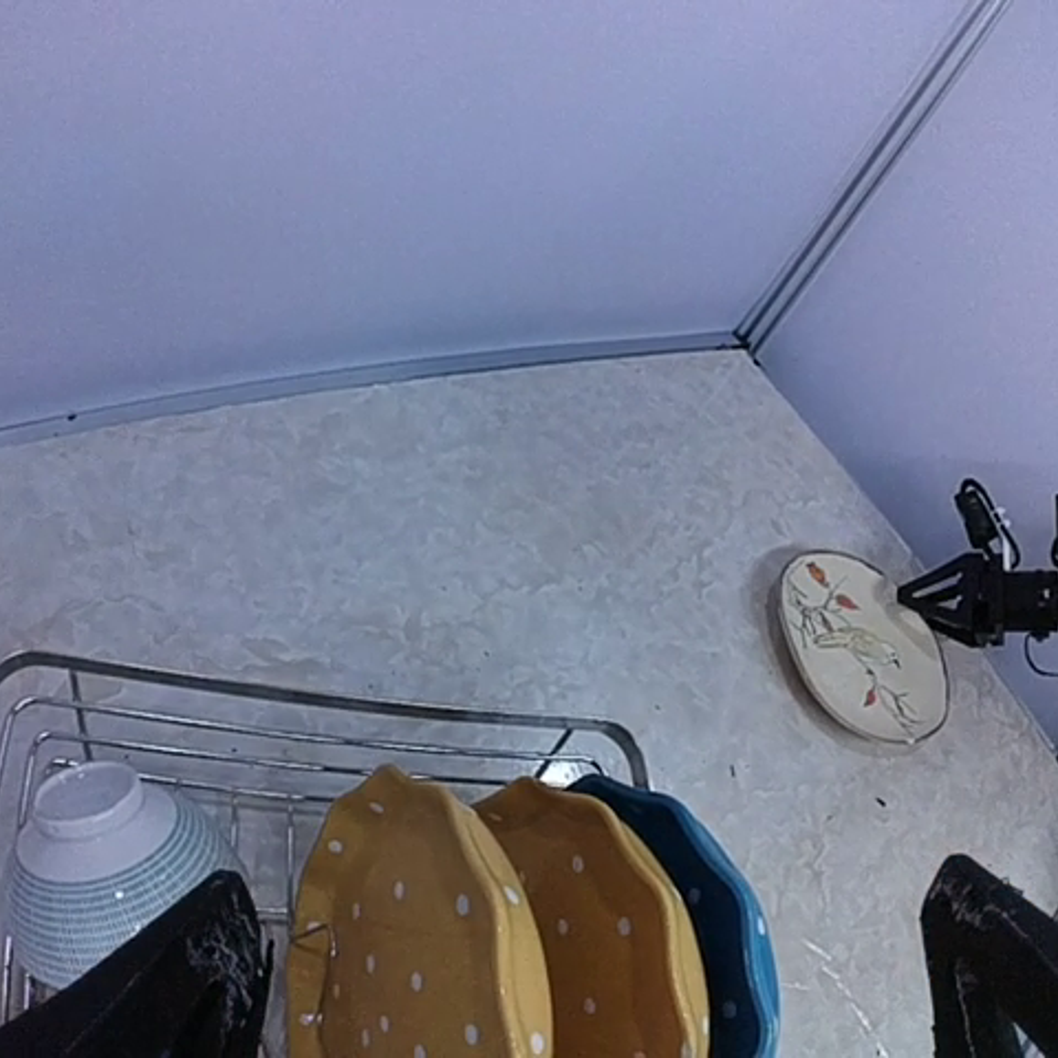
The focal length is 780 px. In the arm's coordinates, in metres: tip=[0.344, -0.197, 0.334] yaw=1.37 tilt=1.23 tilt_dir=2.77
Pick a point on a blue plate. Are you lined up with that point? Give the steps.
Blue plate: pixel (732, 931)
Spot straight below the gripper: (330, 1036)
Error right in the image ~ 0.117 m
Error up in the image ~ 0.034 m
Image right, in the arm's axes = (cos(yaw), sin(yaw)) = (cos(1.37), sin(1.37)) = (0.199, 0.980)
Image up, in the arm's axes = (-sin(yaw), cos(yaw)) = (-0.980, 0.199)
Move = error right * image right + error up * image up = 0.117 * (0.199, 0.980) + 0.034 * (-0.980, 0.199) = (-0.010, 0.121) m
Target = tip + move = (0.344, -0.197) + (-0.010, 0.121) = (0.334, -0.076) m
Distance to move = sqrt((-0.010)**2 + 0.121**2) = 0.121 m
Lined up (within 0.02 m)? 0.121 >= 0.02, so no
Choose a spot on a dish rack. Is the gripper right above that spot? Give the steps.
Dish rack: pixel (261, 754)
Spot straight below the gripper: (330, 1036)
Error right in the image ~ -0.049 m
Error up in the image ~ 0.152 m
Image right, in the arm's axes = (cos(yaw), sin(yaw)) = (cos(1.37), sin(1.37)) = (0.199, 0.980)
Image up, in the arm's axes = (-sin(yaw), cos(yaw)) = (-0.980, 0.199)
Move = error right * image right + error up * image up = -0.049 * (0.199, 0.980) + 0.152 * (-0.980, 0.199) = (-0.159, -0.018) m
Target = tip + move = (0.344, -0.197) + (-0.159, -0.018) = (0.185, -0.215) m
Distance to move = sqrt((-0.159)**2 + (-0.018)**2) = 0.160 m
Lined up (within 0.02 m)? 0.160 >= 0.02, so no
